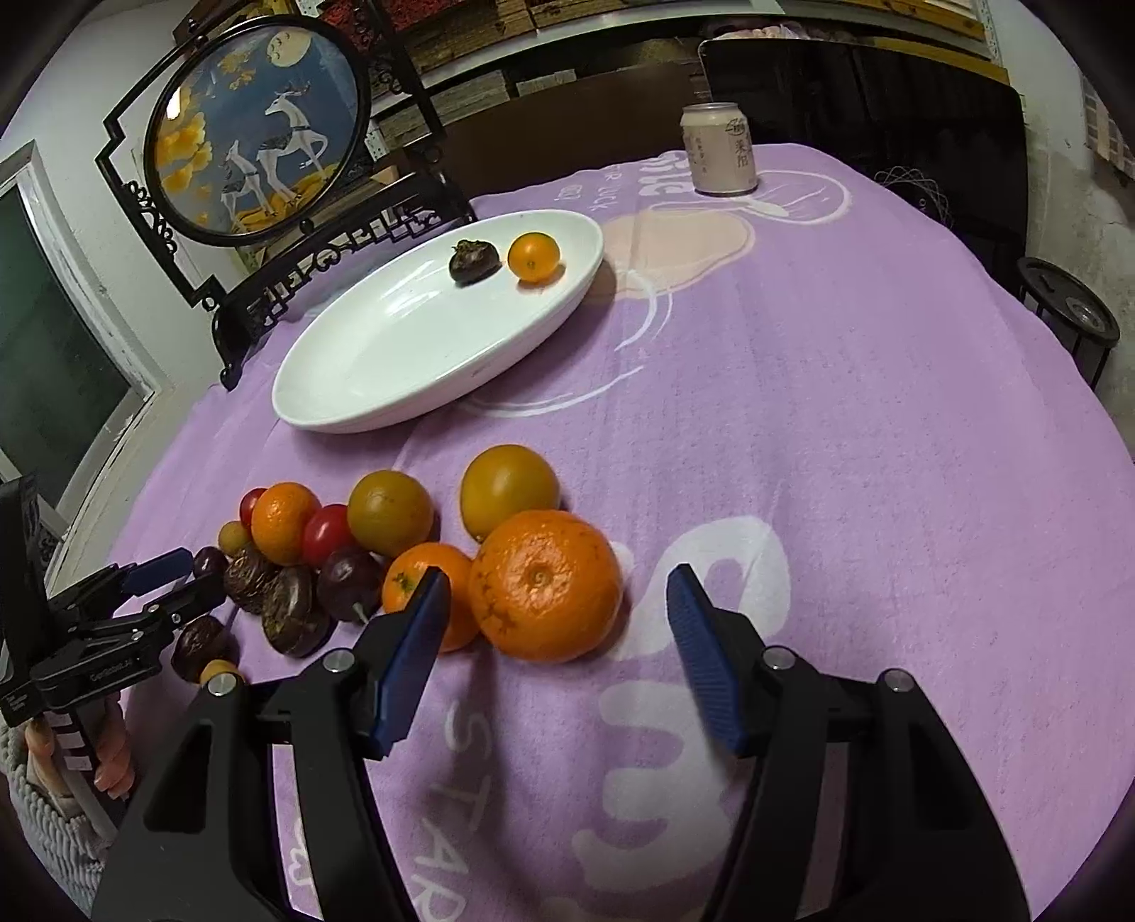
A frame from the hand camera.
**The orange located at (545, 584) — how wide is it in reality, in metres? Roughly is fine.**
Roughly 0.04m.

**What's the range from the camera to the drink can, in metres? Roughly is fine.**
Roughly 0.28m.

